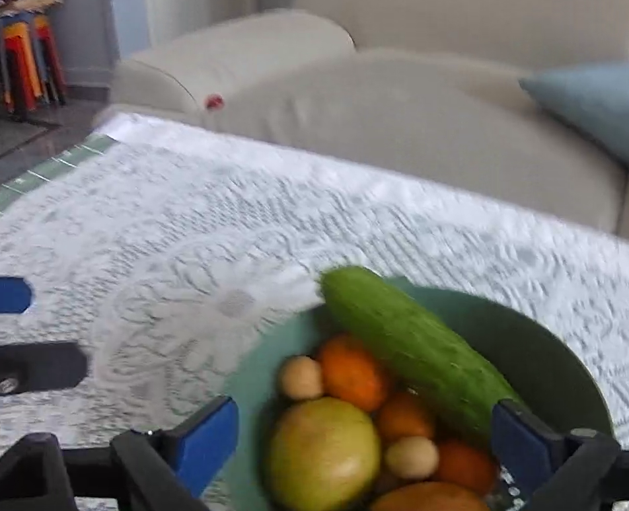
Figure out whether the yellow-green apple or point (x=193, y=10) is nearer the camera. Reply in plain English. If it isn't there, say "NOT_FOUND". The yellow-green apple is closest.
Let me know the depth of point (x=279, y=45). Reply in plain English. 43.7 inches from the camera.
